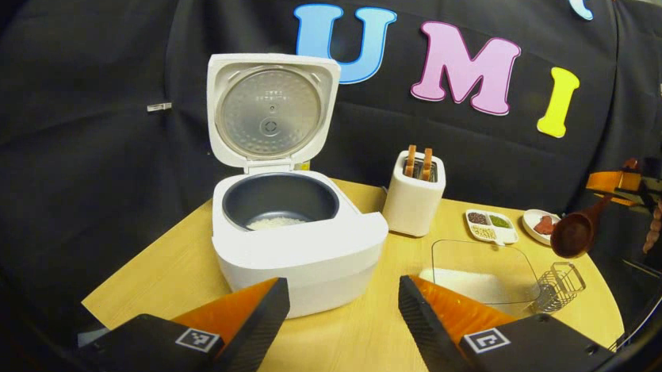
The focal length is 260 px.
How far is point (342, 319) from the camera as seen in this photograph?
14.82 inches

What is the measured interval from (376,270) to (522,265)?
38.5cm

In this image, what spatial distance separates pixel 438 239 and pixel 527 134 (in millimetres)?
547

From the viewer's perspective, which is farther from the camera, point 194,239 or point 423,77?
point 423,77

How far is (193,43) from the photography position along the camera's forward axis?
0.72 meters

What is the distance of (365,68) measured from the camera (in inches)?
28.20

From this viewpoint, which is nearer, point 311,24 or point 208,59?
point 311,24

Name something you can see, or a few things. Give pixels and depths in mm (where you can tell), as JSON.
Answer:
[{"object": "wire chopstick holder", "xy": [557, 284]}, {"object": "open rice cooker", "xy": [292, 232], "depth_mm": 302}, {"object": "rice tray", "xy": [483, 268], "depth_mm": 485}]

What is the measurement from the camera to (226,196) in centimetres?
42.8

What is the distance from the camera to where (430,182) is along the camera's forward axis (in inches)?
21.05

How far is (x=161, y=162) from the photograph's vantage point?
86.0 centimetres

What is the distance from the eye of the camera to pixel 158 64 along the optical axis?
0.69m

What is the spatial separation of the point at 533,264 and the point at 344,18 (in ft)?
3.25

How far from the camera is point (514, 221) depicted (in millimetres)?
663

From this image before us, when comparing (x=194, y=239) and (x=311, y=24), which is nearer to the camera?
(x=194, y=239)

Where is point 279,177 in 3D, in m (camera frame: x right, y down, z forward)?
(-0.107, -0.019, 0.516)

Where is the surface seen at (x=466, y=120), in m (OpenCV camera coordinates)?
(0.443, -0.238, 0.718)

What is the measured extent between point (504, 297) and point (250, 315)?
533 mm
